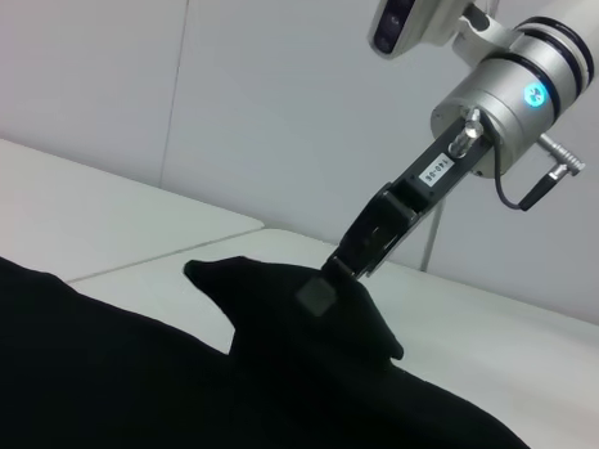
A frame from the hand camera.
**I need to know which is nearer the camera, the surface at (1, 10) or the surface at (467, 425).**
the surface at (467, 425)

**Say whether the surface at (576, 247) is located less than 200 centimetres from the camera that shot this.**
yes

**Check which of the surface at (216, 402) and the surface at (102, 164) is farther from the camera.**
the surface at (102, 164)

